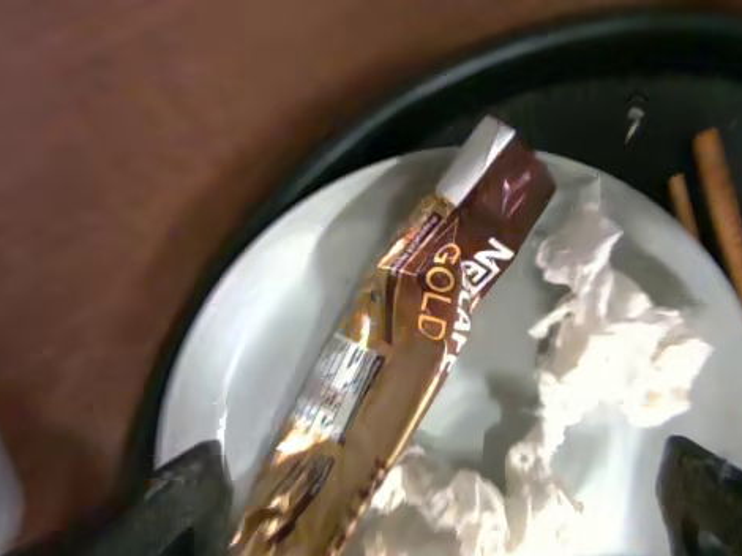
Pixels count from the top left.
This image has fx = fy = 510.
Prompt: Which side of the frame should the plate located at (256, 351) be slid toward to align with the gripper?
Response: right

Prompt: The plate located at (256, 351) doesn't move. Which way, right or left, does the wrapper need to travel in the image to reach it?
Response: left

